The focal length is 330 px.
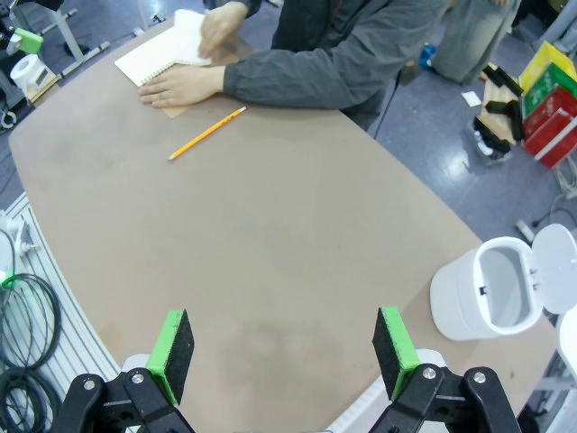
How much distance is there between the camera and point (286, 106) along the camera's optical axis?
61.3 centimetres

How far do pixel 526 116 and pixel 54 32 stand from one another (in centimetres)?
396.2

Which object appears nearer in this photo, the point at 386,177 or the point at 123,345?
the point at 123,345

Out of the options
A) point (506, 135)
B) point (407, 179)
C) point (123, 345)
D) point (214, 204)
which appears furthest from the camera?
point (506, 135)

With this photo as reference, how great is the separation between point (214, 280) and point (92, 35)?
2.657 m

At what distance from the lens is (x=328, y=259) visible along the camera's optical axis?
1.668 feet

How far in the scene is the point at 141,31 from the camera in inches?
77.83

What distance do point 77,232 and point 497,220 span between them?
1.853 m

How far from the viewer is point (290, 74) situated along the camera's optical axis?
54.3cm

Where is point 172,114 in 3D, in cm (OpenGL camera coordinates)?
(-23.1, 21.7, -59.6)

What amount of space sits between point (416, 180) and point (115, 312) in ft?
1.855

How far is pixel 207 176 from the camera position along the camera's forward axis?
55.1cm

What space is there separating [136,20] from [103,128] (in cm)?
219.4

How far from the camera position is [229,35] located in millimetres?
617

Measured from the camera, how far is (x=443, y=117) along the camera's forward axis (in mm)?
1781

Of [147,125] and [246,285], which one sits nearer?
[246,285]

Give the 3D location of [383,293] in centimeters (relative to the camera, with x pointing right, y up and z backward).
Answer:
(14.8, -10.9, -49.2)

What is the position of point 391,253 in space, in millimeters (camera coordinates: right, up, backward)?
(167, -49, -516)

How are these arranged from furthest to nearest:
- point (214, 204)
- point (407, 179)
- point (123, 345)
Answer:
point (407, 179) → point (214, 204) → point (123, 345)

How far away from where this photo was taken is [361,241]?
0.521 m

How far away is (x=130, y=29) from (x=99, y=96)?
2.003 meters

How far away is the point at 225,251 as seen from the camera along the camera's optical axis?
1.659 ft

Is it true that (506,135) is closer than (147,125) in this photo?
No
